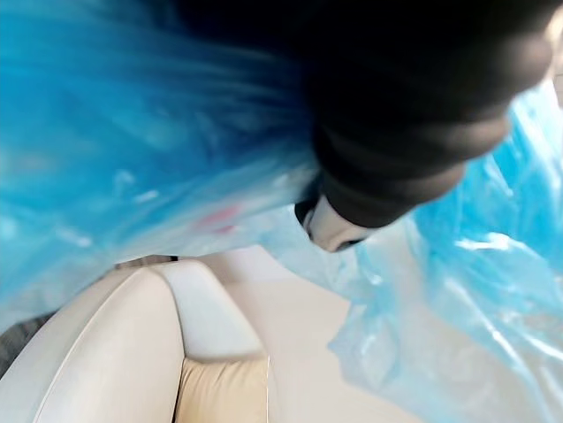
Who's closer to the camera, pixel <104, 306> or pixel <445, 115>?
Pixel <445, 115>
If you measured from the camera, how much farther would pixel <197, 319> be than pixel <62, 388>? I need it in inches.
14.3 in
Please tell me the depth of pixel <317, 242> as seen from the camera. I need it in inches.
4.2 in
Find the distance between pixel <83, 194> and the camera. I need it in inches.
3.1 in
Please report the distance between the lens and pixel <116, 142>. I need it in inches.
2.9 in
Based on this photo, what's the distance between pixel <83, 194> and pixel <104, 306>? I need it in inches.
30.0 in
